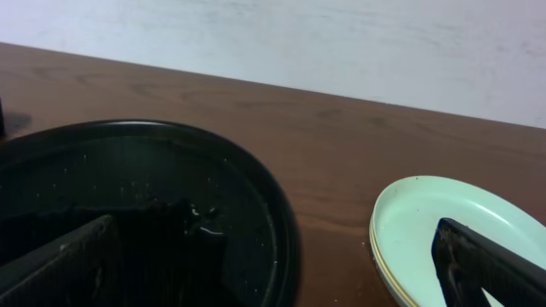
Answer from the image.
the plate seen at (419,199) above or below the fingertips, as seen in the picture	above
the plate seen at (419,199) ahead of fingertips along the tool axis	8.2 inches
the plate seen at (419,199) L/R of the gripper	right
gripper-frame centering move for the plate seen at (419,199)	6.2 inches to the right and 5.5 inches down
